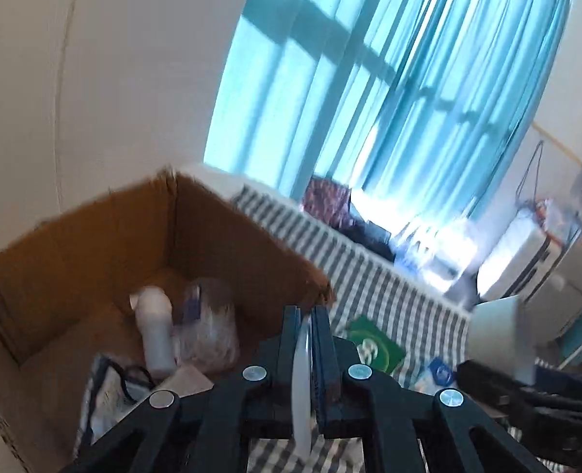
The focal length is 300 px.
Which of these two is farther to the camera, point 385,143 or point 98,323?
point 385,143

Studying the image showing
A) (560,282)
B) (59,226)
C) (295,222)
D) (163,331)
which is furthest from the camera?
(560,282)

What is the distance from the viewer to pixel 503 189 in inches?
59.94

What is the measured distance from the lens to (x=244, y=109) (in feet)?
2.399

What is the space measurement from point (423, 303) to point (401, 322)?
0.218ft

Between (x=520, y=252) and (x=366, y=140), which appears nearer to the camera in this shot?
(x=520, y=252)

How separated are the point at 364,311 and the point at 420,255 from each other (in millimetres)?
1188

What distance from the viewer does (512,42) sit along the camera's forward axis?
1.153m

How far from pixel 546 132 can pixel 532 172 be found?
28.7 centimetres

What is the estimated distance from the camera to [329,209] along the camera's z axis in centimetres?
150.6

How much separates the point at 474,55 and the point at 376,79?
72.7cm

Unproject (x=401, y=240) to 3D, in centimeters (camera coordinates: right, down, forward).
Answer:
(57.8, 2.2, 150.1)

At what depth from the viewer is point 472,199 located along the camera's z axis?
66.10 inches

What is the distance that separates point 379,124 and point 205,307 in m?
1.763

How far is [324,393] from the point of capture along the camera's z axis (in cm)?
7.1

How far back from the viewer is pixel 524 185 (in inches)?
56.60

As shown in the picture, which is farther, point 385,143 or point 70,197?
point 385,143

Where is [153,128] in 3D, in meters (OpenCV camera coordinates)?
(-0.220, -0.170, 0.418)

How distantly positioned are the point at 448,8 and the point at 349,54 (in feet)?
3.568

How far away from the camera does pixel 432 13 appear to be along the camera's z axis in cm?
128.1

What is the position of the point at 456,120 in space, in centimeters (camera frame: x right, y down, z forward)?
(102.5, -72.5, 155.5)

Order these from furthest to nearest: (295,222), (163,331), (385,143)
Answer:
(385,143)
(295,222)
(163,331)

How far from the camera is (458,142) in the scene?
1.602 meters
